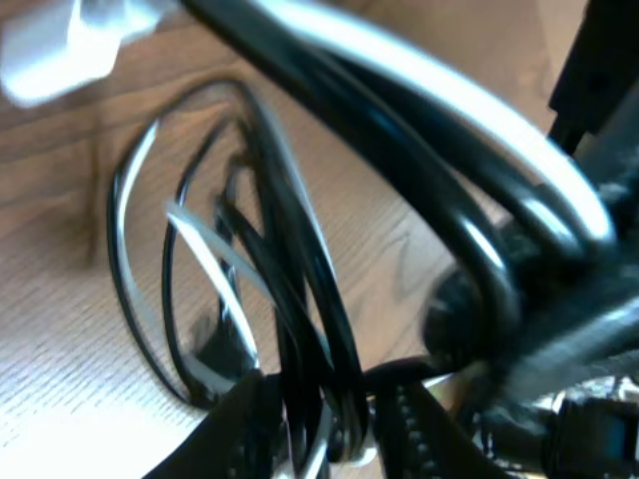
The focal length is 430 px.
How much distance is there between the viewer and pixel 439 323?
64mm

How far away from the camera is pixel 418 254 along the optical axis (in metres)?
0.42

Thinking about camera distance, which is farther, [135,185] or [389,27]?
[389,27]

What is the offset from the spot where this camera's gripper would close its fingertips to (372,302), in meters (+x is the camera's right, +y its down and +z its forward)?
(0.043, 0.020, 0.270)

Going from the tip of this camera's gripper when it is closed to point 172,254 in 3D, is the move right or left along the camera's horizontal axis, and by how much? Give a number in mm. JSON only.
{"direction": "left", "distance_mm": 83}

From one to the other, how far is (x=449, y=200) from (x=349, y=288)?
294mm

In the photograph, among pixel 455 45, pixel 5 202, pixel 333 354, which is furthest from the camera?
pixel 455 45

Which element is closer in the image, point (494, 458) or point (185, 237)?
point (185, 237)

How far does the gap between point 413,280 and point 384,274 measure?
0.154 ft

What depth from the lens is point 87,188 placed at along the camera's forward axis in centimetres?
21.2

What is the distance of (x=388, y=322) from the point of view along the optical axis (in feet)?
1.25

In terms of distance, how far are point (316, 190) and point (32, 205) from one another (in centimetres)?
18.0

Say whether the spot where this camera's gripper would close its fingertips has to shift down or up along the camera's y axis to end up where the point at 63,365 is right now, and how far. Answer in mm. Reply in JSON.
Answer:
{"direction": "down", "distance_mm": 25}

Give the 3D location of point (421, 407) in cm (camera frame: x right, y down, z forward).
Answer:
(1.7, 2.9, 7.3)

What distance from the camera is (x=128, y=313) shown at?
0.737 ft

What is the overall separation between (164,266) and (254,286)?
0.205ft

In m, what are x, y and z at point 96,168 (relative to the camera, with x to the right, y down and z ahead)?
(-0.110, -0.035, 0.215)

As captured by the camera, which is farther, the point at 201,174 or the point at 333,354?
the point at 201,174

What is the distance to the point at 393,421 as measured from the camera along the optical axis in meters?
0.08

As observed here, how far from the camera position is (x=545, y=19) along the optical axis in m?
0.69

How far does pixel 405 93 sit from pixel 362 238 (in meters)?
0.31

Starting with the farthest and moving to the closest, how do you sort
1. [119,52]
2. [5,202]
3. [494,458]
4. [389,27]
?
[494,458], [389,27], [119,52], [5,202]

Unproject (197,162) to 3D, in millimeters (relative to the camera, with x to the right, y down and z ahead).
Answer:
(-71, -45, 254)

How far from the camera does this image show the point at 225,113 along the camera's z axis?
0.880ft

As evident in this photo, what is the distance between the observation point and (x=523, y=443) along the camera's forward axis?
414 millimetres

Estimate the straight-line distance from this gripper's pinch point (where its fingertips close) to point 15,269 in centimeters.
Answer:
16.6
